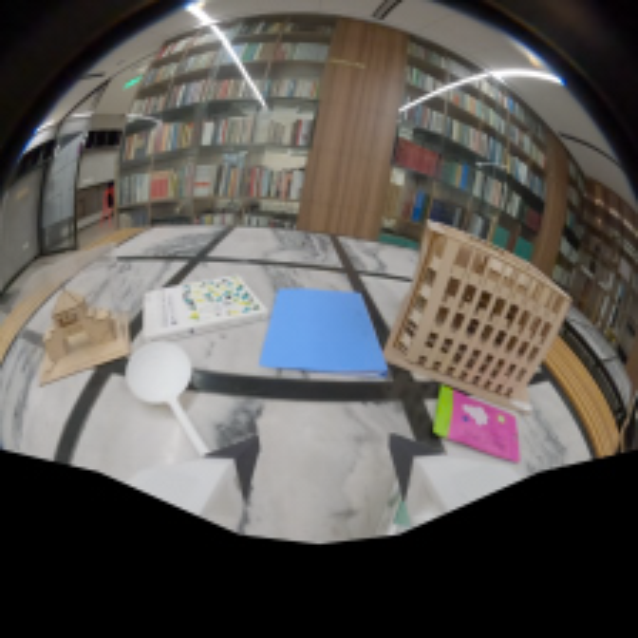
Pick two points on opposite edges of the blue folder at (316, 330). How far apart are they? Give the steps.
Real span ≈ 23.4 cm
Opposite edges: (269, 326), (374, 335)
Span in pixels = √((374 - 269)² + (335 - 326)²) = 105 px
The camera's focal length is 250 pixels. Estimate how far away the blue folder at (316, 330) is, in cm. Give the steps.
Distance from the camera = focal length · real span / span in pixels = 250 · 23.4 / 105 = 55.7 cm
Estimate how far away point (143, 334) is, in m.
0.437
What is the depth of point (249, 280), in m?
0.734
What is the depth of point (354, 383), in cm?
43.2
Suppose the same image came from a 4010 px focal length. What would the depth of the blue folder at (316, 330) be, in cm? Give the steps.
Distance from the camera = focal length · real span / span in pixels = 4010 · 23.4 / 105 = 893.7 cm
